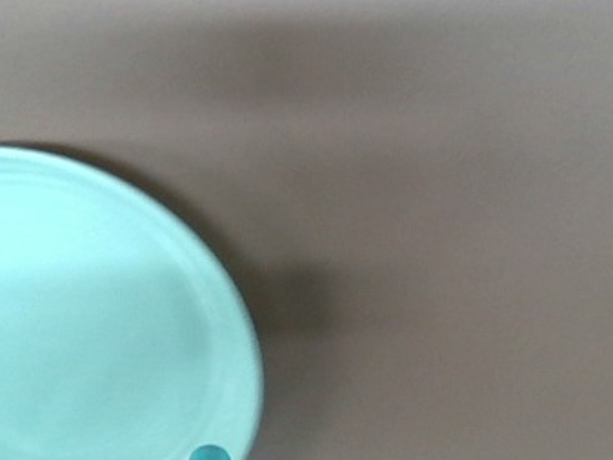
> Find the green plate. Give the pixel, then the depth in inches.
x=6, y=342, 11.8 in
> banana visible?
No.
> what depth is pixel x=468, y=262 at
11.7 in.
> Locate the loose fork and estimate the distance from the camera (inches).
Not in frame.
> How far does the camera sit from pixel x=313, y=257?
11.6 in.
